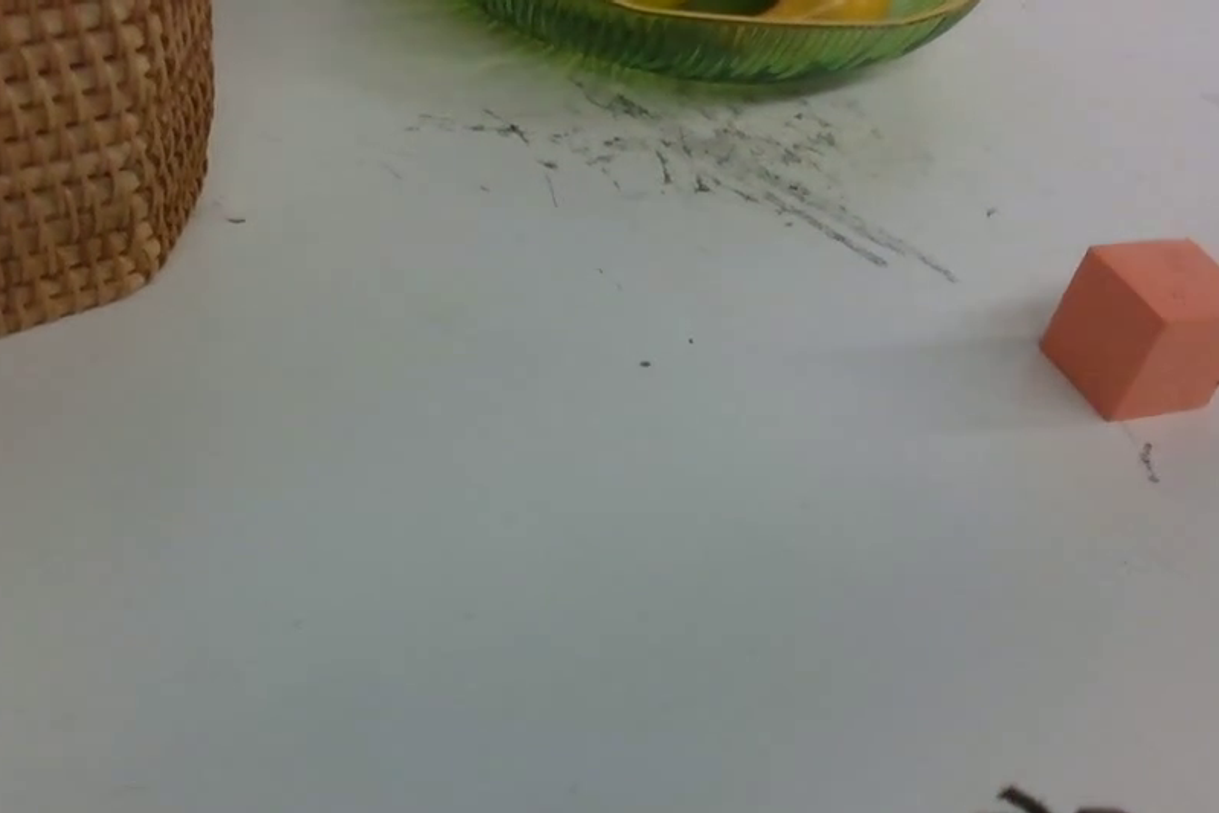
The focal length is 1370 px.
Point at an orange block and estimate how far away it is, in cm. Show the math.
Position in the image: (1155, 318)
Edges: (1095, 408), (1199, 247)
Size in the image = √((1199 − 1095)² + (408 − 247)²) = 192 px
Actual size ≈ 5.2 cm
Depth = focal length × actual size / size in the image = 1370 × 5.2 / 192 = 37.1 cm
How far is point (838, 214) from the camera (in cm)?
46.3
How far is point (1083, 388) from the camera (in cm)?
40.3
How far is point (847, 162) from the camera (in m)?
0.489
